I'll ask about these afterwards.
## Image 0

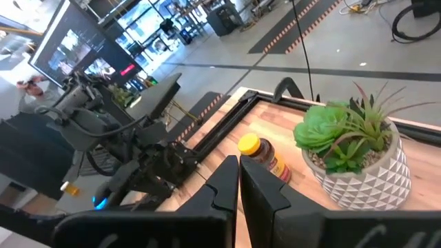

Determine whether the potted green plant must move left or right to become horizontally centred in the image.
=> Left
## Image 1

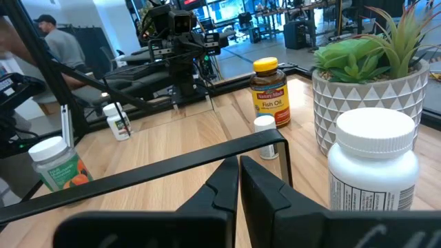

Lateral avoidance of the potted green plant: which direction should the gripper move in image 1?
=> Left
